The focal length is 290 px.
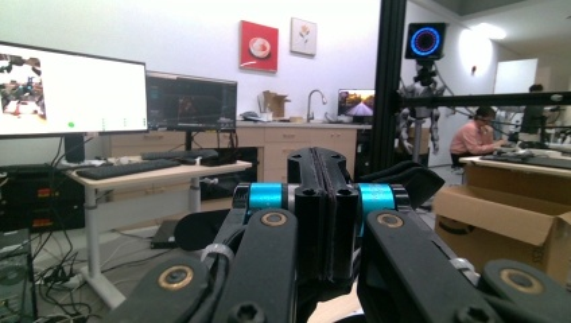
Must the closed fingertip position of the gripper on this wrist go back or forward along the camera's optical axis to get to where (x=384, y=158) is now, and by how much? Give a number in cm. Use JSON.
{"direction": "forward", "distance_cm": 121.1}

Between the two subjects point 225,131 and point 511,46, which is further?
point 511,46

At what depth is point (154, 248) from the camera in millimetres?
1944

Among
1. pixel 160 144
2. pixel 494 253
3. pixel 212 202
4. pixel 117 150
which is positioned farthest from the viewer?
pixel 212 202

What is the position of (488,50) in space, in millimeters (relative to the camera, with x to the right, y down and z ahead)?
(4261, -2340, 6104)

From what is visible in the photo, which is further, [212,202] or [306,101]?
[306,101]

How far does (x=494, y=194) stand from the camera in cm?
162.0

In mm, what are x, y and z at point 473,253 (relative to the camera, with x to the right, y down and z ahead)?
(963, 474, 1490)

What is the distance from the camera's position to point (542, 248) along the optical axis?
1.263m

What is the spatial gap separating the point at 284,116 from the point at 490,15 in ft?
16.769

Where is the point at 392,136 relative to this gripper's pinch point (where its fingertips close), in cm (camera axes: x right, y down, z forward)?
(46.7, -11.9, 119.1)

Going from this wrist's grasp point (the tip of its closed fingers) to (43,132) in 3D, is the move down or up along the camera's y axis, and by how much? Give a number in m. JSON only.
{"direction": "up", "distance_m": 0.126}

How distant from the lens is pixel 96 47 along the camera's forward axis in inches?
92.94

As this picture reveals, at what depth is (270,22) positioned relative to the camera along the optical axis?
3240 mm

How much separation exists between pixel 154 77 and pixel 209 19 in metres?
1.593

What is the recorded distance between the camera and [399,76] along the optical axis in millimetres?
1269

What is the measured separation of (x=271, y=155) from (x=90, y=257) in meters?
1.741

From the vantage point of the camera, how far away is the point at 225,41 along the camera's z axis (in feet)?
9.797

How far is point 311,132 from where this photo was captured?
316.2 centimetres

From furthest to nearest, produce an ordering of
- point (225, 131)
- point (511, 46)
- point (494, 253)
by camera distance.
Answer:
point (511, 46), point (225, 131), point (494, 253)

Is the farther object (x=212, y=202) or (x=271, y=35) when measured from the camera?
(x=271, y=35)

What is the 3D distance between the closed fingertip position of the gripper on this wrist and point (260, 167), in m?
2.720

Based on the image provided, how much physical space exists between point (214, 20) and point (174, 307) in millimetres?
3251

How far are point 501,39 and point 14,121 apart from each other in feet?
25.289

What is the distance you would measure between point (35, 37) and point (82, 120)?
1.472m

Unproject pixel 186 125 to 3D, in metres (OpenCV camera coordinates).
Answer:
(-0.576, -0.207, 1.696)

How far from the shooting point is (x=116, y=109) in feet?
4.589
